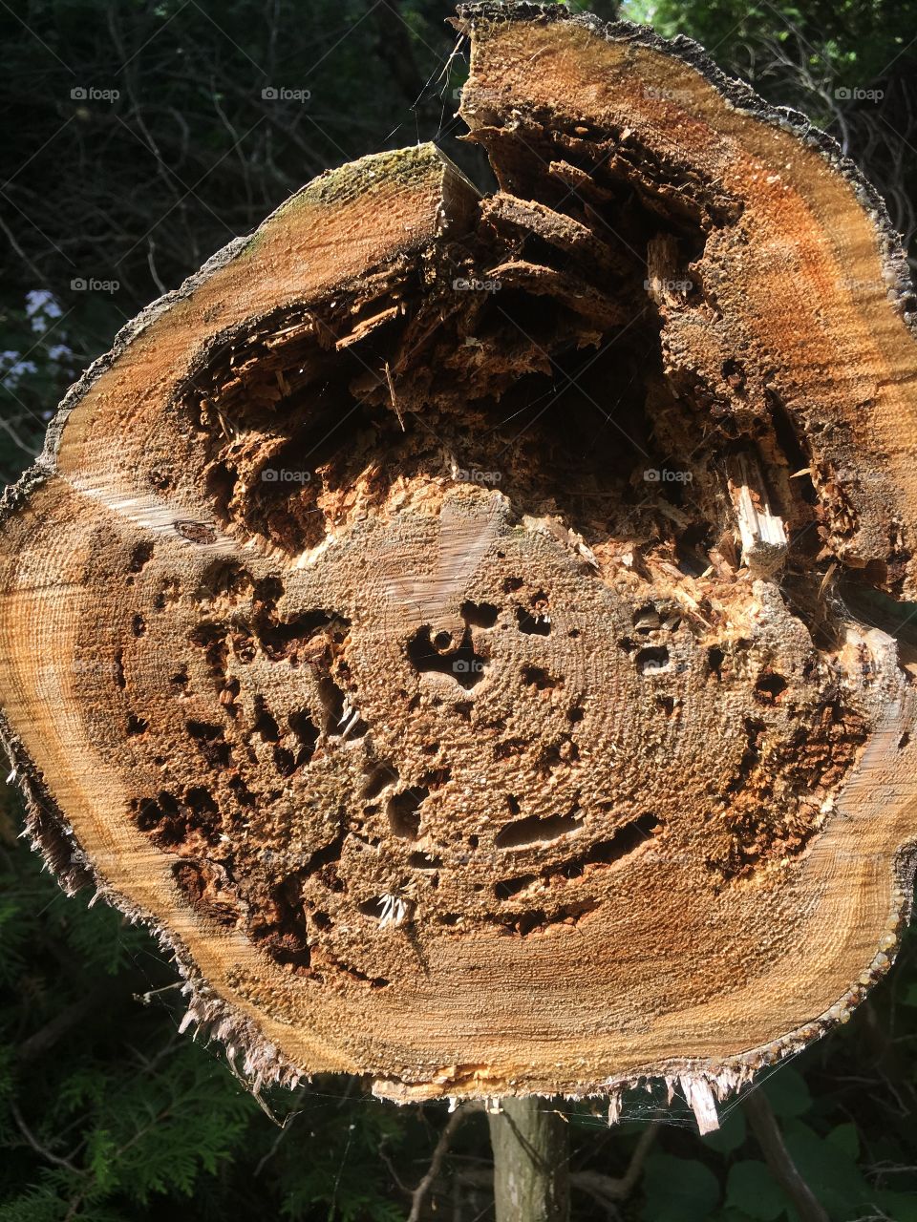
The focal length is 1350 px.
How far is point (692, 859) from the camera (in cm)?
54.1
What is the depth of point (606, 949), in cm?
54.6
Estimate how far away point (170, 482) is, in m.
0.557
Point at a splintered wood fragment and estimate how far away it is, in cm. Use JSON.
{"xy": [756, 516], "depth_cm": 55.4}
